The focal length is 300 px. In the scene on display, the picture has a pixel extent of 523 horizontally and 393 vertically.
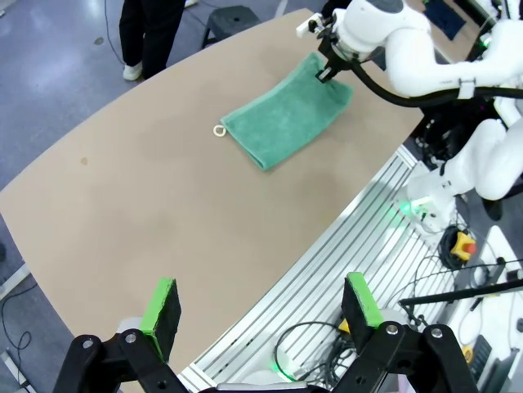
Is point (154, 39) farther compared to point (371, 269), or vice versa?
point (154, 39)

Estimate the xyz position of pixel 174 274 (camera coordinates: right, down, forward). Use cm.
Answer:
(-17.8, 15.0, 58.2)

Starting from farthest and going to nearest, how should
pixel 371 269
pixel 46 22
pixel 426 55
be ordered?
1. pixel 46 22
2. pixel 371 269
3. pixel 426 55

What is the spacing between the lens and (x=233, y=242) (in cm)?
63.3

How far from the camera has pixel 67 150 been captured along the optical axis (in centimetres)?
60.5

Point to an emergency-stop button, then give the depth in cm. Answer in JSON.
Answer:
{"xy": [463, 244], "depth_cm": 87.6}

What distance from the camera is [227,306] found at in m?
0.586

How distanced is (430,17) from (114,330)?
2260 millimetres

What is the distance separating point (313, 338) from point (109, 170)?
66.7 cm

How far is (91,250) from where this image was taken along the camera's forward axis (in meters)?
0.554

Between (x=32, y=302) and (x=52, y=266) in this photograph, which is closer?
(x=52, y=266)

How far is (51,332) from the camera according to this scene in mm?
1162

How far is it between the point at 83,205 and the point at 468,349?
48.11 inches

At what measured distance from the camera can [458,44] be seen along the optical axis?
1.465 meters

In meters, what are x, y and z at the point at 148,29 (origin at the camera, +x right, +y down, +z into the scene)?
(-0.550, -0.841, 1.205)

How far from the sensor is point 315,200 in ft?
2.321

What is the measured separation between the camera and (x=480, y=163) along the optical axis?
24.94 inches

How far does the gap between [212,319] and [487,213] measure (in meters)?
2.388
